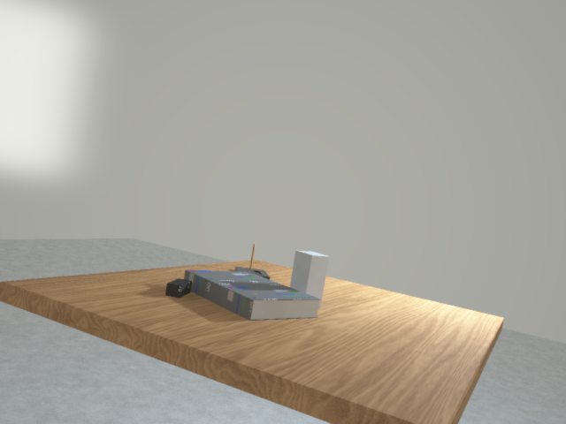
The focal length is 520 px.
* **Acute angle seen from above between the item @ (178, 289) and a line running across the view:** 82 deg
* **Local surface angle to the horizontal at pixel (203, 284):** 89 deg
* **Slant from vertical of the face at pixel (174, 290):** 1 deg
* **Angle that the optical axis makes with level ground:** 2 deg
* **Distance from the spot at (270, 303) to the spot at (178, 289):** 164 millimetres
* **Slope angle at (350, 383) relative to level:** 0 deg
